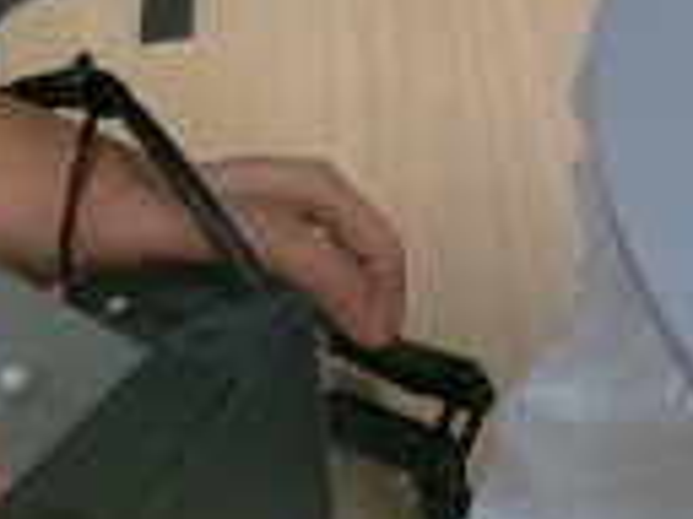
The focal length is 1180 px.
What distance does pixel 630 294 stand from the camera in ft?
0.415

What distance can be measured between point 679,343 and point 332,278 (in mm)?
196

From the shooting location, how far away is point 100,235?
1.009 ft

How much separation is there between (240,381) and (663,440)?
0.056m

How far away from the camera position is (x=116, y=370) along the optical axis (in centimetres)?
26.1

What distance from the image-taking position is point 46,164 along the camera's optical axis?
32.2 cm

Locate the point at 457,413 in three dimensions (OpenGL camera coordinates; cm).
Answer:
(3.1, -4.3, -33.0)

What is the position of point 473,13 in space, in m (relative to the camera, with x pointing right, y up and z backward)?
(0.052, 0.098, -0.474)

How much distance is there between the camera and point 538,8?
18.43 inches

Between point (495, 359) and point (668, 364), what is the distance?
272 mm

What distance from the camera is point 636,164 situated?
0.126 m

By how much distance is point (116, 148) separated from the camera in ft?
1.078

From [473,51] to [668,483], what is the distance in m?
0.345

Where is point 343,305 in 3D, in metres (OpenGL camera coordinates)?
(0.001, -0.012, -0.309)

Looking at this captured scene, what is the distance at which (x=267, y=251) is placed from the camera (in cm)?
30.5

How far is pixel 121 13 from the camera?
20.08 inches
